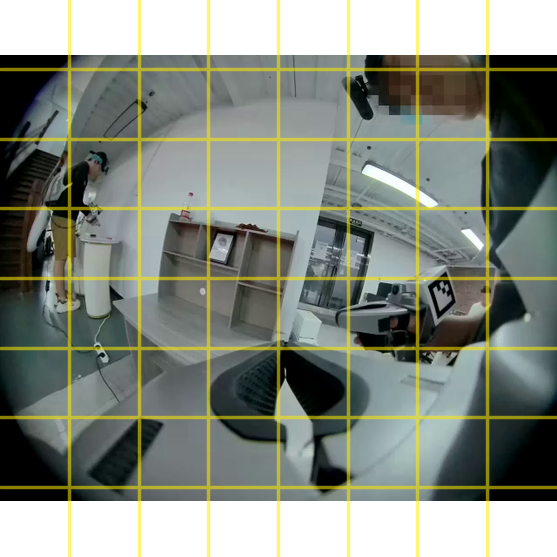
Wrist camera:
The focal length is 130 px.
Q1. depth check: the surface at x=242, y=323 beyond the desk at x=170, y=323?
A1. yep

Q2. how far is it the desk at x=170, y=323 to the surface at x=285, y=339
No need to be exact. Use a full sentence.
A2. From the desk at x=170, y=323 to the surface at x=285, y=339 it is 66 centimetres.

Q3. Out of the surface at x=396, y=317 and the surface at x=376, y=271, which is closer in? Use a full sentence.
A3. From the camera's viewpoint, the closer of the surface at x=396, y=317 and the surface at x=376, y=271 is the surface at x=396, y=317.

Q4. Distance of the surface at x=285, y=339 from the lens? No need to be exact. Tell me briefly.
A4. The depth at the surface at x=285, y=339 is 77 centimetres.

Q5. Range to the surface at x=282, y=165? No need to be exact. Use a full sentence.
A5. As far as I can tell, the surface at x=282, y=165 is 76 centimetres from the camera.

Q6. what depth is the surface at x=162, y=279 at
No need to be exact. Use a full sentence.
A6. From where the picture was taken, the surface at x=162, y=279 is about 79 centimetres away.

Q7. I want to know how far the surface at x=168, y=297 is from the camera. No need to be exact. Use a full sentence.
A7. The distance from the camera to the surface at x=168, y=297 is 83 centimetres.

